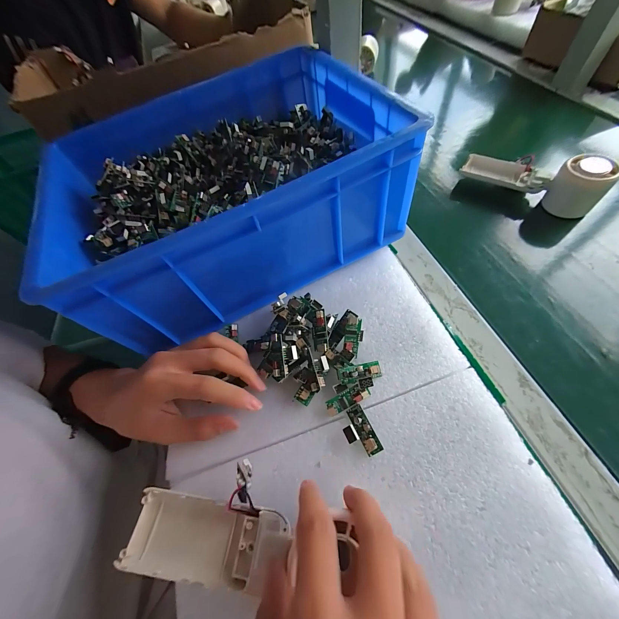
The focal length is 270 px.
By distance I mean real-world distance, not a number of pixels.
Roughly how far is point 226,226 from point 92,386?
21.3 cm

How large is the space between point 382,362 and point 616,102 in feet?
2.14

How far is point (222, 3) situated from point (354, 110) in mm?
1111

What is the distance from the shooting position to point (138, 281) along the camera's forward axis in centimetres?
21.1

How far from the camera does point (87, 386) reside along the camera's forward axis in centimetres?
26.9

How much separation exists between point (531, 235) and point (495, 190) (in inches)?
3.29

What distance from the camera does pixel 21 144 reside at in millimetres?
1519

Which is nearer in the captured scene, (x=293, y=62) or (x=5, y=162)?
(x=293, y=62)

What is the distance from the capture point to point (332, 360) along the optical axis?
25.3 centimetres

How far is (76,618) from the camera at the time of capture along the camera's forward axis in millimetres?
241

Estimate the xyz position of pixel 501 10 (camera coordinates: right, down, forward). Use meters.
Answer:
(0.454, -0.705, 0.642)

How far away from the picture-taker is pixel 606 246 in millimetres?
782

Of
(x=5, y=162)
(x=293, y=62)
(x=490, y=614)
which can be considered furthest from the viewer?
(x=5, y=162)

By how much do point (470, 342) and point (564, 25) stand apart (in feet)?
2.33

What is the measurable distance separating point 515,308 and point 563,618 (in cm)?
24.7

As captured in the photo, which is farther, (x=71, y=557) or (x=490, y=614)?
(x=71, y=557)

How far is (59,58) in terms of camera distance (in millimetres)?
453

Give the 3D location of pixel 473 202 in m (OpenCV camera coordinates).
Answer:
(0.253, -0.165, 0.421)

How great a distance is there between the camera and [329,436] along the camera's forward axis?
0.741 ft

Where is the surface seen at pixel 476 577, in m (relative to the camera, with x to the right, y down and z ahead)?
(0.107, 0.171, 0.174)

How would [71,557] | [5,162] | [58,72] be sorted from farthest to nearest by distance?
[5,162]
[58,72]
[71,557]

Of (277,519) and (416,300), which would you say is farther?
(416,300)

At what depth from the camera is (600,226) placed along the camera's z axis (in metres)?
0.78
